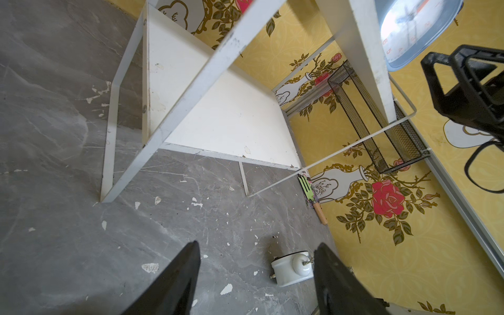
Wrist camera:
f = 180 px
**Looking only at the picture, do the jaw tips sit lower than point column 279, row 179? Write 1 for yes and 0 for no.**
1

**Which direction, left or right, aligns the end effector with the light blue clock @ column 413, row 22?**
right

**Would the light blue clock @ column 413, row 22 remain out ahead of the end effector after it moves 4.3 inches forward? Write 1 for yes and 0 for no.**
1

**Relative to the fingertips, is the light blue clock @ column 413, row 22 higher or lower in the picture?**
higher

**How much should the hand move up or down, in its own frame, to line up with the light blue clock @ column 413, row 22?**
4.8 inches up

